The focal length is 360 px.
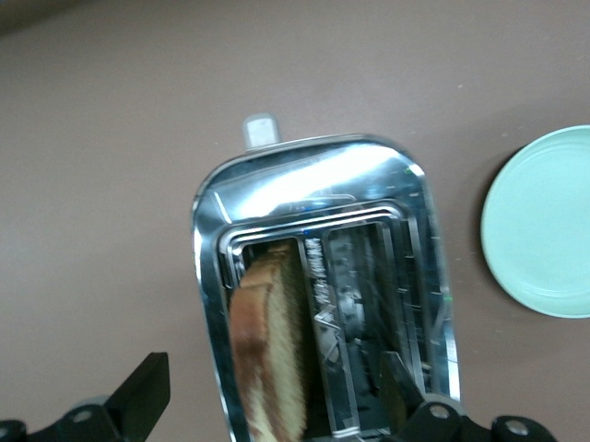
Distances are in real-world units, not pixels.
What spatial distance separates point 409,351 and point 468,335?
0.728ft

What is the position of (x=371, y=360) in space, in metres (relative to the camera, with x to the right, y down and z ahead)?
(0.050, 0.091, 0.238)

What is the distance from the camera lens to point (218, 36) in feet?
1.254

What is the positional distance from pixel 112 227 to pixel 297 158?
0.291 m

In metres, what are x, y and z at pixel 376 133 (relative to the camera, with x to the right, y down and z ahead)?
(0.085, -0.100, 0.387)

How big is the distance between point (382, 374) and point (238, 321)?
7.3 centimetres

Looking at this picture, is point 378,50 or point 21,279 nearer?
point 378,50

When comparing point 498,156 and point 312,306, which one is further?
point 498,156

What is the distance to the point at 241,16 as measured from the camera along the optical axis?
1.245 ft

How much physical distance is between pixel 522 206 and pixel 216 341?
1.133 feet

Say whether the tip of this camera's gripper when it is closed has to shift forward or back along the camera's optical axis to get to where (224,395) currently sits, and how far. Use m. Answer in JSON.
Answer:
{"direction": "forward", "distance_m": 0.054}

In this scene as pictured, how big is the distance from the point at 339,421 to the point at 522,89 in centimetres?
37.5

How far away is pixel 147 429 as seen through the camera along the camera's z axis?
0.130 meters

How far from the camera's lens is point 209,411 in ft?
1.385

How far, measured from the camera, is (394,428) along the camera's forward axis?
90 mm

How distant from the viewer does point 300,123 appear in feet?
1.275

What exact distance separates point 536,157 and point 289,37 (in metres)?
0.289

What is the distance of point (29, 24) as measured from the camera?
387mm

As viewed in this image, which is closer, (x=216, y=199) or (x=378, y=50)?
(x=216, y=199)

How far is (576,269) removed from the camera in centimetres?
38.5

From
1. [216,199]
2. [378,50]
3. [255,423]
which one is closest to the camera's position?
[255,423]

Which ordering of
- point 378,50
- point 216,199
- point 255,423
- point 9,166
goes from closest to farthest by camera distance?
point 255,423
point 216,199
point 378,50
point 9,166

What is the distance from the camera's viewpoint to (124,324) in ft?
1.364

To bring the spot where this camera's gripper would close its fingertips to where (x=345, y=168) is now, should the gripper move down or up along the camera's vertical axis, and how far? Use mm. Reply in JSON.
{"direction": "up", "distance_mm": 95}

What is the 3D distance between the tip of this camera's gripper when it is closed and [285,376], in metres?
0.038

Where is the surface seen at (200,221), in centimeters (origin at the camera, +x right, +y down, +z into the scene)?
(-5.8, -0.2, 21.3)

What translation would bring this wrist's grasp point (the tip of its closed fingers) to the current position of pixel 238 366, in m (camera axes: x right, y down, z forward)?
(-0.019, 0.007, 0.009)
